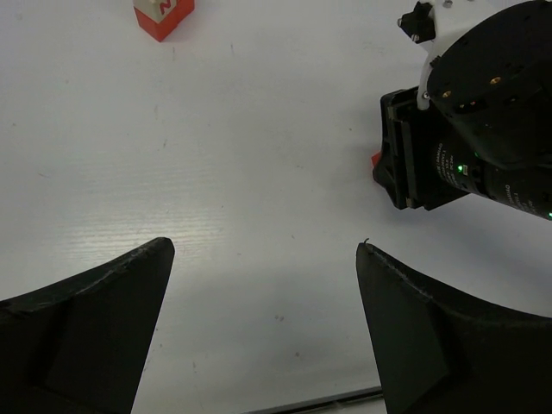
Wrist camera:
If x increases rightward in the image, is the image x of the lettered red-orange block at (159, 16) minus the image x of the dark strip at (363, 396) negative or positive?
Answer:
Negative.
From the camera's perspective, should a hand pushing the lettered red-orange block at (159, 16) sideways toward the gripper start on its right or left side?
Answer:
Left.
